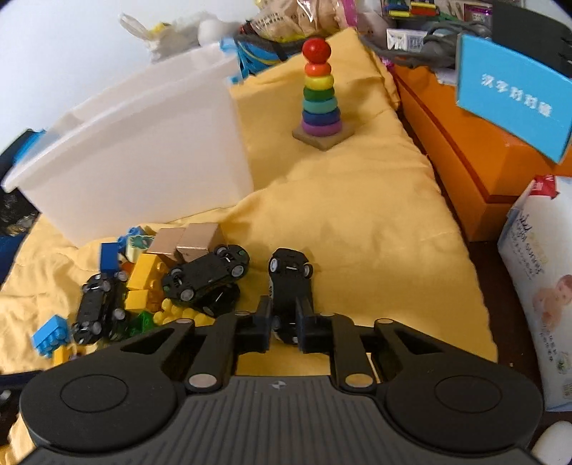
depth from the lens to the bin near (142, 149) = 17.9 cm
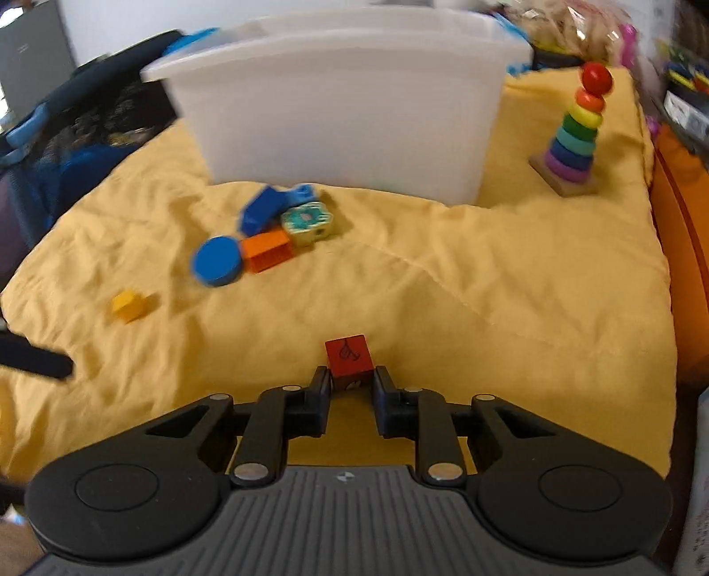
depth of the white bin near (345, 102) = 17.5 cm
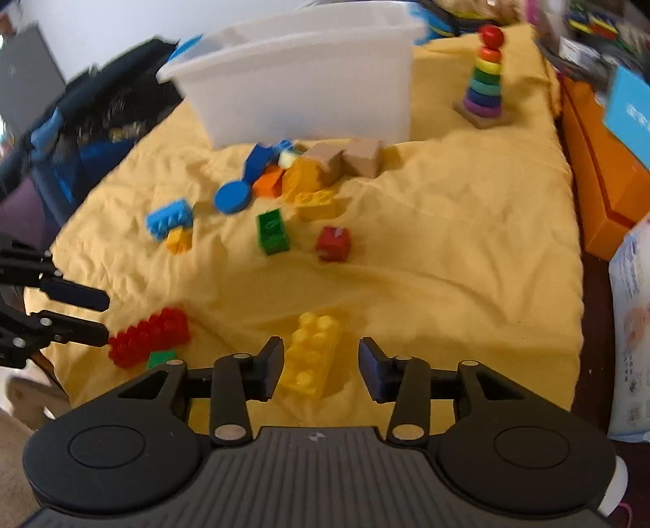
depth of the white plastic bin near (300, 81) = 23.1 cm
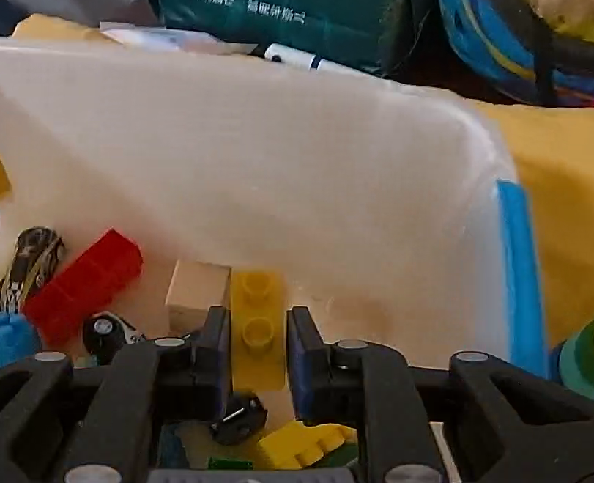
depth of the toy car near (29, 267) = 27.9 cm
